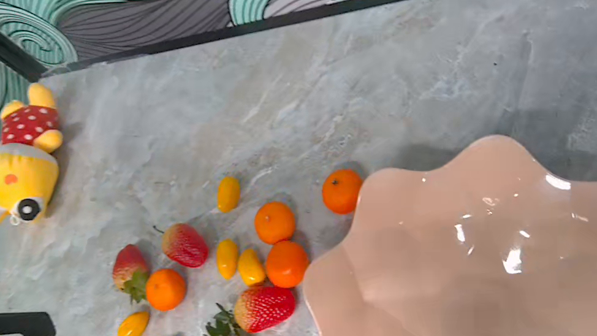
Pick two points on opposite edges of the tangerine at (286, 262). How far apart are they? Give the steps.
Actual size ≈ 4.2 cm
Edge pixels: (278, 285), (295, 242)
Apparent size = √((295 - 278)² + (285 - 242)²) = 46 px
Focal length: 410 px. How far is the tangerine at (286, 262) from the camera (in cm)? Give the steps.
Distance from the camera = focal length · actual size / apparent size = 410 · 4.2 / 46 = 37.4 cm
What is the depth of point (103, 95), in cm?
65.7
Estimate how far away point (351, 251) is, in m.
0.358
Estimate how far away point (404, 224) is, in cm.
36.2
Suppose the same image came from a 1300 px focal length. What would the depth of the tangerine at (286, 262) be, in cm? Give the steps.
Distance from the camera = focal length · actual size / apparent size = 1300 · 4.2 / 46 = 118.7 cm
